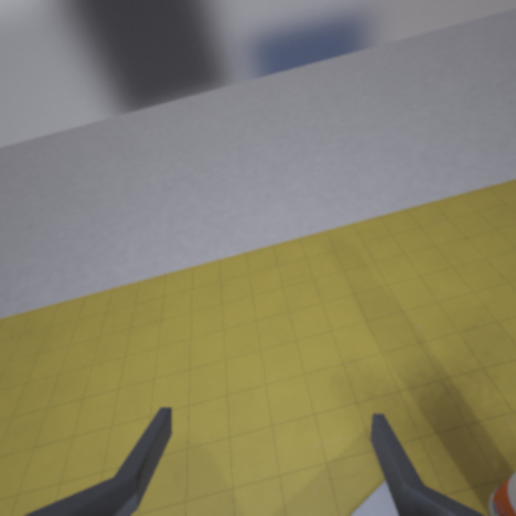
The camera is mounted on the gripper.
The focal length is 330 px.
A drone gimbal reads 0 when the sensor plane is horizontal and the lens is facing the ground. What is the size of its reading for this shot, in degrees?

Approximately 48°.

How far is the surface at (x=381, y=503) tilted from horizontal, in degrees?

Approximately 0°.

